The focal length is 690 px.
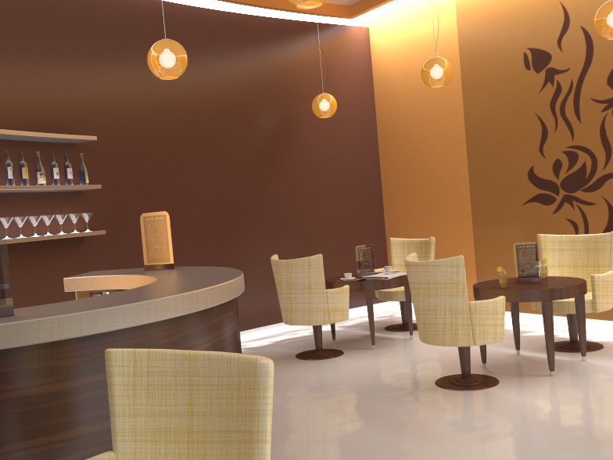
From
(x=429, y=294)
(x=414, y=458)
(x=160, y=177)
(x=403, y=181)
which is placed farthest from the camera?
(x=403, y=181)

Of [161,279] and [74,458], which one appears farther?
[161,279]

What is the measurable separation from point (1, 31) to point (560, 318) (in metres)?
6.14

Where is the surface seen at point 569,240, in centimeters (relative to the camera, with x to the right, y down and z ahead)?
(246, 10, 664)

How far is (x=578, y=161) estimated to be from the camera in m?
7.05

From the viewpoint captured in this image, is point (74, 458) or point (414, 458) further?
point (414, 458)

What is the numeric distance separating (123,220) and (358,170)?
3.54 m

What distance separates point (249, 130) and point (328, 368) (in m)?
3.21

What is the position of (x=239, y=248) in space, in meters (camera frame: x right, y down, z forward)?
(-0.78, 0.21, 8.01)

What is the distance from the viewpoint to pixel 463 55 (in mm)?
8124

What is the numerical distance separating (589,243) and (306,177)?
3.49 m

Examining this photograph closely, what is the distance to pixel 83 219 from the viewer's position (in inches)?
253

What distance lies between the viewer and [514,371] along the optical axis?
5.66 m

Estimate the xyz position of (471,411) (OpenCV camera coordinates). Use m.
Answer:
(1.10, 1.21, 4.67)

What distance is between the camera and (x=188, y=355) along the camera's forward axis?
93.0 inches

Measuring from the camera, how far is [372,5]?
864 centimetres

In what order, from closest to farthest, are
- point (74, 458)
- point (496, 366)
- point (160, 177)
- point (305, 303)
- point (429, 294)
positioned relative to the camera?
1. point (74, 458)
2. point (429, 294)
3. point (496, 366)
4. point (305, 303)
5. point (160, 177)

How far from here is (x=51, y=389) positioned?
277 cm

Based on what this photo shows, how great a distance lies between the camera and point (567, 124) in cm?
712

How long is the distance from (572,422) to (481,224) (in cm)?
401

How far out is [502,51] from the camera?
7681mm

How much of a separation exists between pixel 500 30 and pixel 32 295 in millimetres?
5537

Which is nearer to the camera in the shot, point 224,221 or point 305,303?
point 305,303
